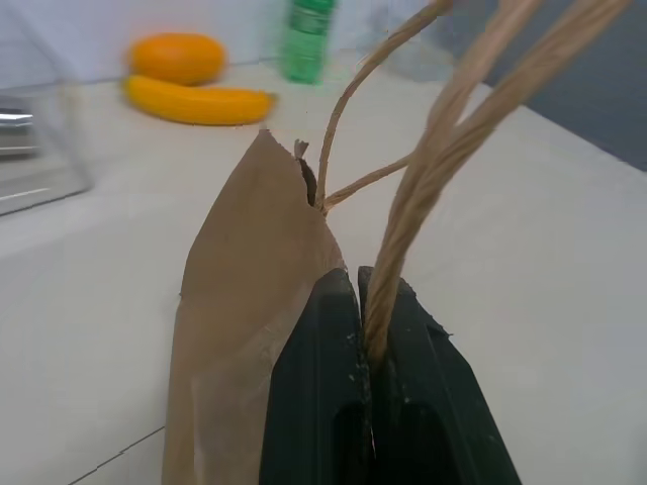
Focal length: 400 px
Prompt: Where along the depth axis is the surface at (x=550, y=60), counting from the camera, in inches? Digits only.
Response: 2.3

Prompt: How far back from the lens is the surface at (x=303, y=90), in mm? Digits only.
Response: 544

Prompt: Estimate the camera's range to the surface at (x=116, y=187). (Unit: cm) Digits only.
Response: 34.0

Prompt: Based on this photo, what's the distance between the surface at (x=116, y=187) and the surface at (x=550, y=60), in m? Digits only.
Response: 0.351

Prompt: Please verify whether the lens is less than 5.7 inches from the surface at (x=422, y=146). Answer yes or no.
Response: Yes

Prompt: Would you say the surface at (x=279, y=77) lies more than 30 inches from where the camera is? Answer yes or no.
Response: No

